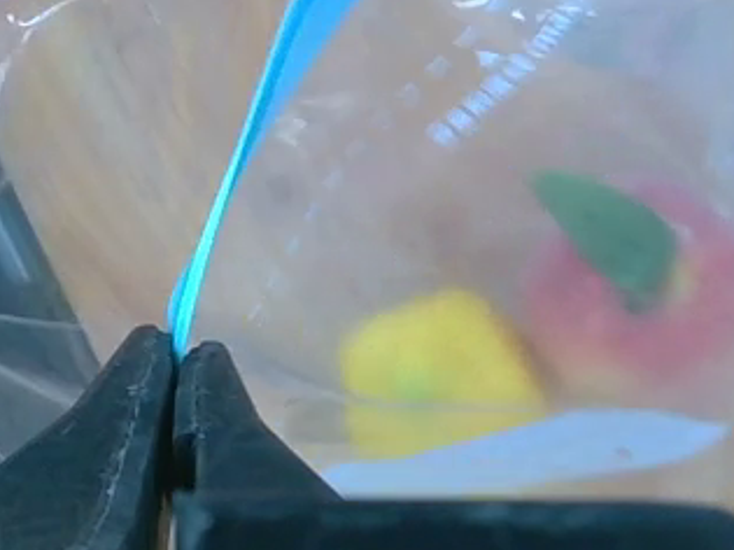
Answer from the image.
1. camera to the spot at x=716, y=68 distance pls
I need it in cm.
39.5 centimeters
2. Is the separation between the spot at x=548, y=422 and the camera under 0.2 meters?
no
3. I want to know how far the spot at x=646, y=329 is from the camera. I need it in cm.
36.4 centimeters
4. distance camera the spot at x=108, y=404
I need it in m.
0.108 meters
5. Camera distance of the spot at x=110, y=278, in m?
0.467 meters
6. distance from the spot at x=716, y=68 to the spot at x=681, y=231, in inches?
2.8 inches
